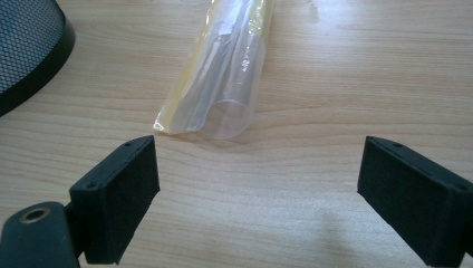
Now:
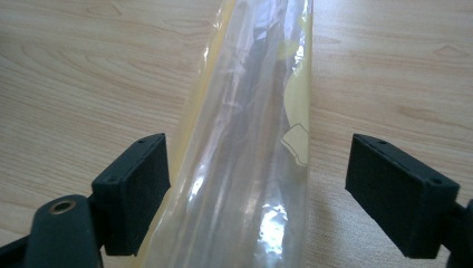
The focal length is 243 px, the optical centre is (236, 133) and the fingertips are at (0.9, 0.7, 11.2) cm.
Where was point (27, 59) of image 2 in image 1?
[95, 32]
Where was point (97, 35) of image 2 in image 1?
[138, 13]
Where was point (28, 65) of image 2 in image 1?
[97, 35]
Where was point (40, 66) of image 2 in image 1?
[104, 34]
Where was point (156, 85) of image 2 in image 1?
[177, 34]
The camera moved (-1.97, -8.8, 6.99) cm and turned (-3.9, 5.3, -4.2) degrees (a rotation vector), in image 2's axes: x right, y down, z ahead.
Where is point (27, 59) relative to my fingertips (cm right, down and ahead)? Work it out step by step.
Match in image 1: (95, 32)
Lens distortion: small
With the camera's turn undone = (95, 32) rotated by (3.9, -5.3, 4.2) degrees = (67, -7)
Shift in y = -7 - 59 = -66 px
Pixels from centre = -7 - 133 = -140 px
Depth = (focal length * move down - pixels from centre * move ahead) / shift = (243 * (-8.8) - (-140) * 6.99) / (-66) = (-2138.4 - (-978.6)) / (-66) = -1159.8 / (-66) = 17.6 cm
Right of the camera: about -15.3 cm
Down from the camera: about -5.4 cm
Offset = (right, down, depth) - fingertips = (-15.3, -5.4, 17.6) - (0.9, 0.7, 11.2) = (-16.2, -6.1, 6.4) cm
Between the fingers? no
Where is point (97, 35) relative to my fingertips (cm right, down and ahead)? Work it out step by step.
Match in image 1: (138, 13)
Lens distortion: small
With the camera's turn undone = (138, 13) rotated by (3.9, -5.3, 4.2) degrees = (117, -22)
Shift in y = -22 - 35 = -57 px
Pixels from centre = -22 - 133 = -155 px
Depth = (focal length * move down - pixels from centre * move ahead) / shift = (243 * (-8.8) - (-155) * 6.99) / (-57) = (-2138.4 - (-1083.45)) / (-57) = -1054.95 / (-57) = 18.5 cm
Right of the camera = (x - centre x) * depth / focal length = (97 - 236) * 18.5 / 243 = -10.6 cm
Down from the camera = (y - centre y) * depth / focal length = (35 - 133) * 18.5 / 243 = -7.5 cm
Offset = (right, down, depth) - fingertips = (-10.6, -7.5, 18.5) - (0.9, 0.7, 11.2) = (-11.5, -8.2, 7.3) cm
Between the fingers? no
